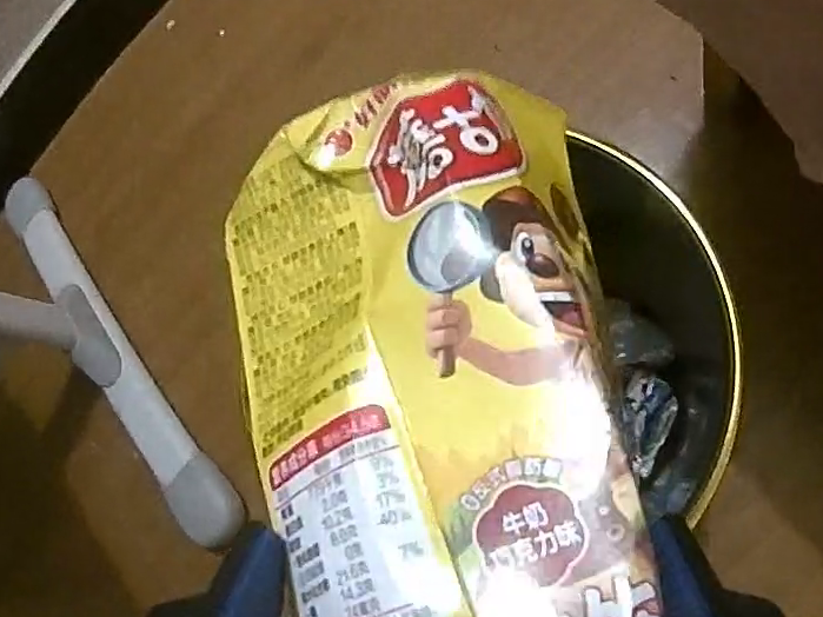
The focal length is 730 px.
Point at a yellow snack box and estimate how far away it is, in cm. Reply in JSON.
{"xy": [438, 436], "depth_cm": 11.2}
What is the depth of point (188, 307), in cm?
65.9
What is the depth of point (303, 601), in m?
0.110
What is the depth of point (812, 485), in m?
0.495
